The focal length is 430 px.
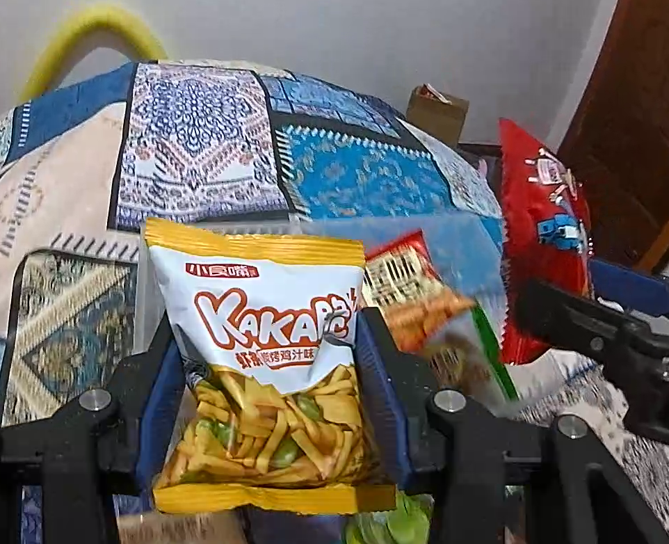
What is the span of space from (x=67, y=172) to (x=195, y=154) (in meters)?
0.137

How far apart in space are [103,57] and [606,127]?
216.0 cm

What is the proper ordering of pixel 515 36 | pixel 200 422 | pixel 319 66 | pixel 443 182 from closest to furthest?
1. pixel 200 422
2. pixel 443 182
3. pixel 319 66
4. pixel 515 36

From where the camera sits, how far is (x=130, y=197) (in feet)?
1.160

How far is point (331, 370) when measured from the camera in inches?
4.12

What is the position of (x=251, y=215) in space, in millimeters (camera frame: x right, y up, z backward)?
(-75, 51, -379)

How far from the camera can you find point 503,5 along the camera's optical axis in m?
1.372

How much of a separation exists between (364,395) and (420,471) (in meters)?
0.032

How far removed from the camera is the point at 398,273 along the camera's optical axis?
0.303 metres

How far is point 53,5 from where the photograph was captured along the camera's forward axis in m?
0.842

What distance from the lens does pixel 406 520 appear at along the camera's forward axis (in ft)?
0.684

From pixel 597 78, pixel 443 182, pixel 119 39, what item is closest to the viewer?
pixel 443 182

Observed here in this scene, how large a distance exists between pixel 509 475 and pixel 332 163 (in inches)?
17.16

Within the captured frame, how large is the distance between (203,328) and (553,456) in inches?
3.23

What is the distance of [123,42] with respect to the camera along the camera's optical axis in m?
1.012

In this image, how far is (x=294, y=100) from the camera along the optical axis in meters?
0.520

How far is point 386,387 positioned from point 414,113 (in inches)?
53.01

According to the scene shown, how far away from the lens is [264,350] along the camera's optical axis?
100mm

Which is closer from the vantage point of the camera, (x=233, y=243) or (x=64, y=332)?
(x=233, y=243)

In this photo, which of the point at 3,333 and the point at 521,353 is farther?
the point at 3,333

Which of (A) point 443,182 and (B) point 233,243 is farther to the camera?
(A) point 443,182

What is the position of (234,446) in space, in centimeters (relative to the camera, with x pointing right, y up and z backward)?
(-2.1, -4.0, -8.9)

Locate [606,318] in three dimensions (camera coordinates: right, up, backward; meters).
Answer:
(0.092, -0.019, -0.122)
